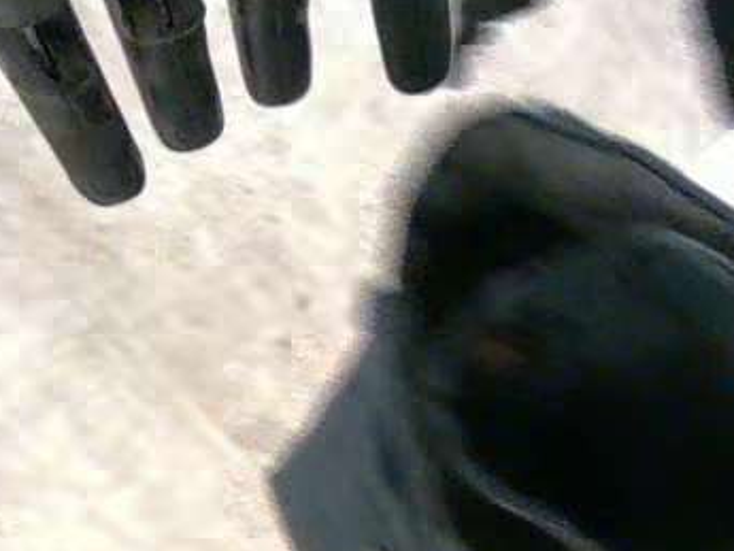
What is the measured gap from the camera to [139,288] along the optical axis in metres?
0.711

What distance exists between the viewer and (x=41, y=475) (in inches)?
26.23

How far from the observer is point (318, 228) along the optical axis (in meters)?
0.766

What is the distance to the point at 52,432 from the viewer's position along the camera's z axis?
2.209 ft

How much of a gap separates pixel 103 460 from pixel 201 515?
9.2cm

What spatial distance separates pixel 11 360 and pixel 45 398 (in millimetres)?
39

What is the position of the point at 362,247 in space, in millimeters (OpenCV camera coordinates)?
(-3, -24, 777)

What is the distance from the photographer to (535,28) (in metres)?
0.865

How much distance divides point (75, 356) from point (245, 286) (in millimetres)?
150

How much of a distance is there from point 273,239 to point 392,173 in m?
0.130

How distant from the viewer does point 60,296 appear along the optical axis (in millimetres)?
692

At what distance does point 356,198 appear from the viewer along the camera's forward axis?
78.2 cm

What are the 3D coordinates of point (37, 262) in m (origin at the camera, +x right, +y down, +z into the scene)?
(-0.261, -0.008, 0.690)

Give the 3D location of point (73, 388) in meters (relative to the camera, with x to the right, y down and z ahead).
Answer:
(-0.235, 0.092, 0.683)

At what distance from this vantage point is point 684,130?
2.988 feet

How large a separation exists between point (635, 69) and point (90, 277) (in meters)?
0.591

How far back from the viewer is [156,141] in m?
0.731

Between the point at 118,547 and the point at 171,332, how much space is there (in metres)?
0.181
